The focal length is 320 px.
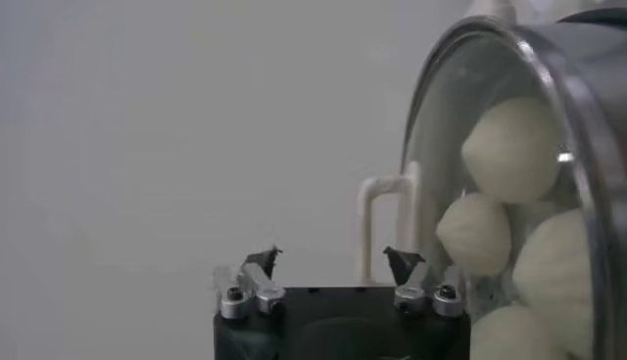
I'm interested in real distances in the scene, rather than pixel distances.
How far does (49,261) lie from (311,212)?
50.8 centimetres

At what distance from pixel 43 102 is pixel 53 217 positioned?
0.22 metres

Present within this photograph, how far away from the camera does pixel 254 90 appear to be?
61.1 centimetres

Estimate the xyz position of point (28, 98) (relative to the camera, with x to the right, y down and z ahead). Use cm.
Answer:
(-54.9, -15.9, 61.1)

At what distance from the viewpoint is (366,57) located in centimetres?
61.3

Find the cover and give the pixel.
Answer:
(489, 196)

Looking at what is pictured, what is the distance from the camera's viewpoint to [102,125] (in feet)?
2.01

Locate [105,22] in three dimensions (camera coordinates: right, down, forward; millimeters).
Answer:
(-405, -307, 615)

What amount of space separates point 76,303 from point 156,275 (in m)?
0.16

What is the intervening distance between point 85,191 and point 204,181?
23.1cm

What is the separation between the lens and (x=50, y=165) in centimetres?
61.6

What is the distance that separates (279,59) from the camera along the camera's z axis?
613 mm

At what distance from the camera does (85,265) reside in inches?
23.78

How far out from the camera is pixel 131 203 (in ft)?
1.99

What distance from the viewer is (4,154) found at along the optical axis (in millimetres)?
614
